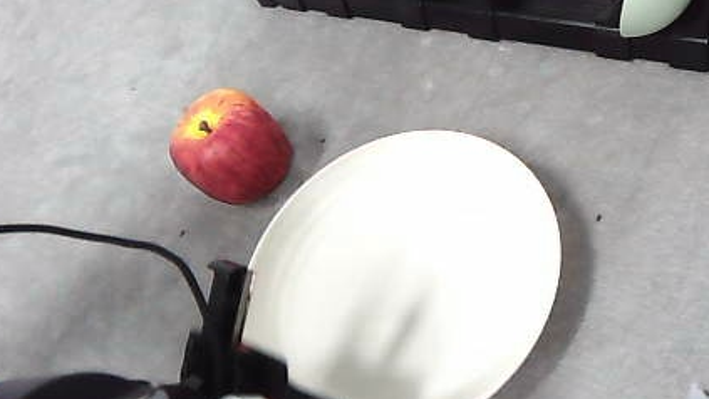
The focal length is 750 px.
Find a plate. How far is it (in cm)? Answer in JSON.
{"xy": [418, 264], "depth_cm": 46.2}
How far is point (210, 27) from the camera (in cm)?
64.7
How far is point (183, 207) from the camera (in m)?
0.556
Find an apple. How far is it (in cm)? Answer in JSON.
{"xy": [233, 145], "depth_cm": 48.8}
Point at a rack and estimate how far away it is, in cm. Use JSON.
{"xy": [567, 0], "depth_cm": 50.8}
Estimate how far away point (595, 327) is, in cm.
40.3
